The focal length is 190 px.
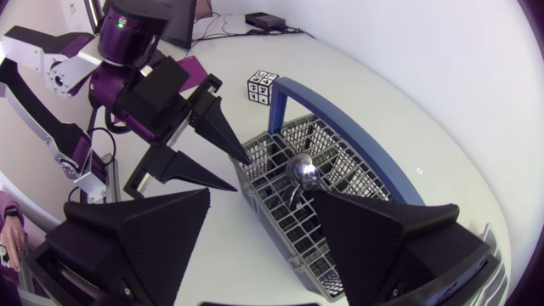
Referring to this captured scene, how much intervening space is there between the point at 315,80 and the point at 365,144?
485mm

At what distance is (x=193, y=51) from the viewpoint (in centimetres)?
74.0

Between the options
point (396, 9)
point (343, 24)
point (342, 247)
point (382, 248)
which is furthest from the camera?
point (343, 24)

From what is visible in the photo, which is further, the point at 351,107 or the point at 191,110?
the point at 351,107

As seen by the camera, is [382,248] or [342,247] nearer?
[382,248]

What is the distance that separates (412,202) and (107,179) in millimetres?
482

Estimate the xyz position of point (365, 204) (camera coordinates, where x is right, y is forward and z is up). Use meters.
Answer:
(0.038, 0.062, -0.023)

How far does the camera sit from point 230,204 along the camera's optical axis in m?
0.325

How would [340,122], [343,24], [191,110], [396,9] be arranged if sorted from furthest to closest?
[343,24], [396,9], [191,110], [340,122]

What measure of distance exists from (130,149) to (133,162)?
5.0 cm

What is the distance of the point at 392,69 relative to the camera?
54.9 cm

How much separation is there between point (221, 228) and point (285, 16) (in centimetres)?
105.5

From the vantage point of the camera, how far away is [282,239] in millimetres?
180

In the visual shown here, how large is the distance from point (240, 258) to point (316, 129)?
23.1 cm

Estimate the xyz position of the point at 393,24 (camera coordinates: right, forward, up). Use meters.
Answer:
(0.438, 0.449, 0.402)

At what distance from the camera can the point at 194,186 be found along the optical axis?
13.66 inches

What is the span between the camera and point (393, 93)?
0.534 m

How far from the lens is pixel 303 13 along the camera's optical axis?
782mm

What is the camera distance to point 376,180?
21.5 centimetres

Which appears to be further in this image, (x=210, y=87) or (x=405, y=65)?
(x=405, y=65)

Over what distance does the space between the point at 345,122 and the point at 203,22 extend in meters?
1.301

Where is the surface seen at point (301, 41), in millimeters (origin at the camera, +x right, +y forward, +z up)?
(167, 775, 460)

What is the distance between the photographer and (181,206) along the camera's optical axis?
0.071 metres
